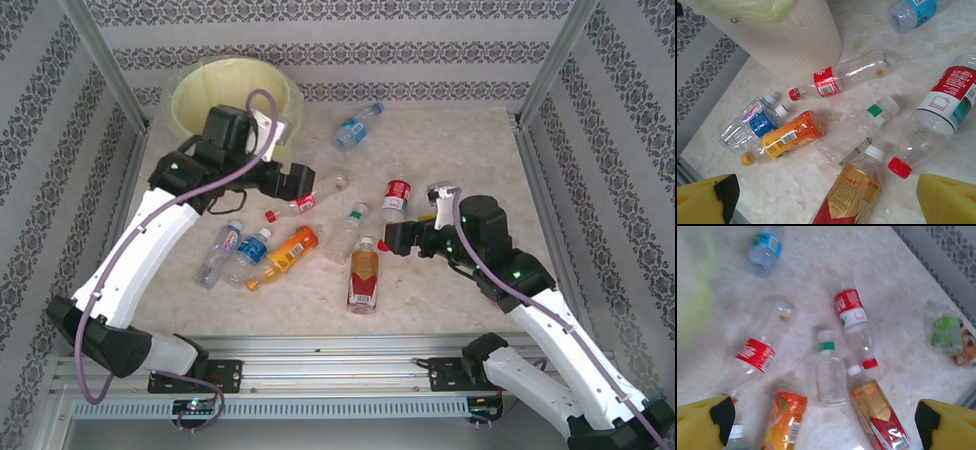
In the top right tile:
(1) For the fingertips to meet the amber bottle near (852, 196), what sideways, vertical and forward/back shift is required?
A. right 4 centimeters, then up 14 centimeters, then forward 11 centimeters
B. right 4 centimeters, then down 14 centimeters, then forward 11 centimeters
C. left 4 centimeters, then down 14 centimeters, then forward 11 centimeters
D. left 4 centimeters, then up 14 centimeters, then forward 11 centimeters
Solution: B. right 4 centimeters, then down 14 centimeters, then forward 11 centimeters
(2) Along the approach direction, how far is the red-capped bottle near (938, 116) past the fingertips?
A. 16 centimeters
B. 35 centimeters
C. 11 centimeters
D. 24 centimeters
Solution: A. 16 centimeters
(3) What lateral offset separates the red-capped bottle near (938, 116) from the gripper's fingertips?
A. right 16 centimeters
B. left 16 centimeters
Solution: A. right 16 centimeters
